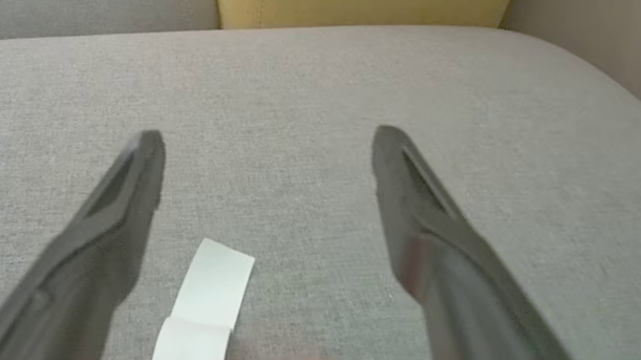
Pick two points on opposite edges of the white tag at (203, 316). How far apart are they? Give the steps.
Actual size: about 2.6 cm
Edge pixels: (172, 308), (235, 325)
Size in the image = sqrt((235 - 172)^2 + (325 - 308)^2) = 65 px
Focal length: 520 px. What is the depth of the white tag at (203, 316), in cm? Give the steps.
Depth = focal length * actual size / size in the image = 520 * 2.6 / 65 = 20.8 cm
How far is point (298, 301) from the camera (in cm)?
21.3
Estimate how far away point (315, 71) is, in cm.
35.0
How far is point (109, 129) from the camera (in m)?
0.282
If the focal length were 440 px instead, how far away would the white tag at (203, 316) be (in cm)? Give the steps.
Depth = focal length * actual size / size in the image = 440 * 2.6 / 65 = 17.6 cm
